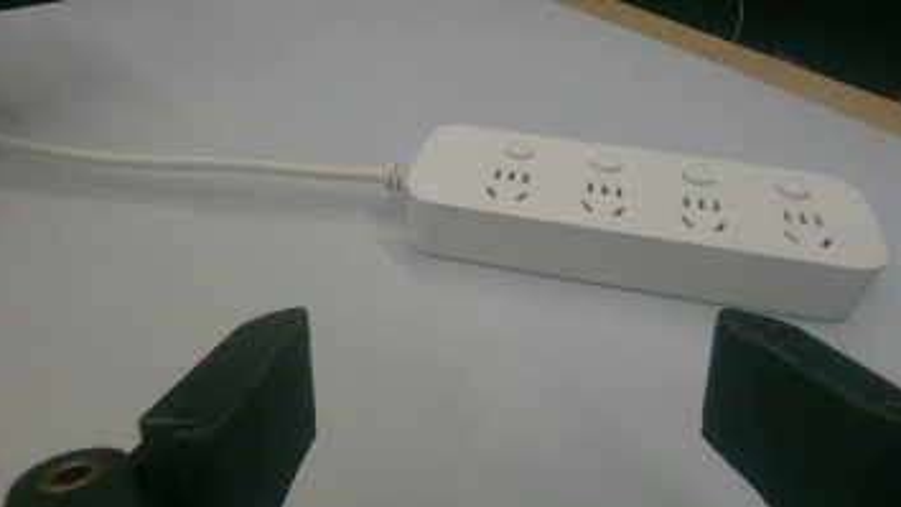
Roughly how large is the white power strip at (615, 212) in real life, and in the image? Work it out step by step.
Physical size: about 19.7 cm
Endpoints: (409, 178), (886, 258)
Size in pixels = sqrt((886 - 409)^2 + (258 - 178)^2) = 484 px
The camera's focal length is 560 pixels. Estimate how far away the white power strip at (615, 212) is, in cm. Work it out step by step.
Depth = focal length * physical size / size in pixels = 560 * 19.7 / 484 = 22.8 cm
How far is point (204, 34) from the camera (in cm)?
42.8
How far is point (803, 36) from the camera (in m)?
1.631
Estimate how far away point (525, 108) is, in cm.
35.4
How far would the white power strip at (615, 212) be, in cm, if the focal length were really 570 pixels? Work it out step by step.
Depth = focal length * physical size / size in pixels = 570 * 19.7 / 484 = 23.2 cm
